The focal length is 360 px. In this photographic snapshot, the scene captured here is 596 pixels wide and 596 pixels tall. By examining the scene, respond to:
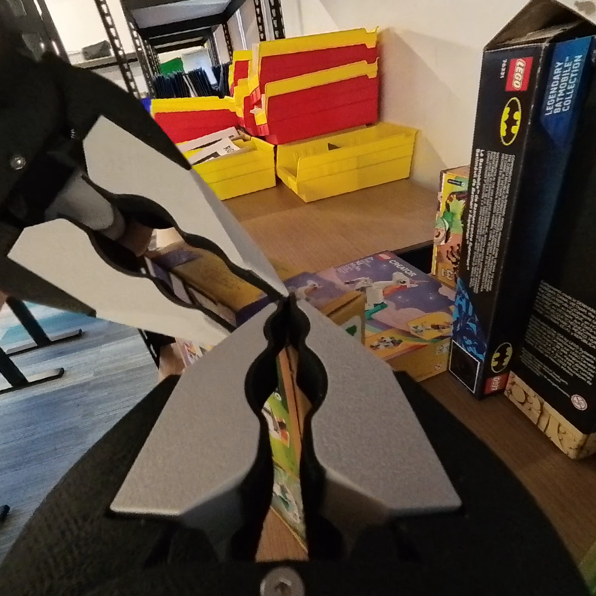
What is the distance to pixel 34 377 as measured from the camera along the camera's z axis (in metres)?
2.40

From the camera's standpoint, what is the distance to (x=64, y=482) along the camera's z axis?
6.4 centimetres

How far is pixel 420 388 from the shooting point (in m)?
0.09

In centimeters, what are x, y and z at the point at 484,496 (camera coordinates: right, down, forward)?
(3.4, 3.7, 6.3)

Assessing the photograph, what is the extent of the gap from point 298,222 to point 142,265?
603 mm

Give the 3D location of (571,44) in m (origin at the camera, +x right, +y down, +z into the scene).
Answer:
(0.137, -0.124, 0.203)

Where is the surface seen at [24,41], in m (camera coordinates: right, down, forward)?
(-0.219, -0.200, 0.312)

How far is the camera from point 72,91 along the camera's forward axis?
0.499 ft

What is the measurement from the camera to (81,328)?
2928 mm

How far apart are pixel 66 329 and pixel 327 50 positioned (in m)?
2.97

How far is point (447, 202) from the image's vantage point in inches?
18.18

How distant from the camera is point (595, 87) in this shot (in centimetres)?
20.8

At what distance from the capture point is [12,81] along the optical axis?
0.483ft

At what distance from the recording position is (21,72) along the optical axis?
0.15 m

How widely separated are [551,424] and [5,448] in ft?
8.46

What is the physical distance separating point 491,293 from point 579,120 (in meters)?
0.11
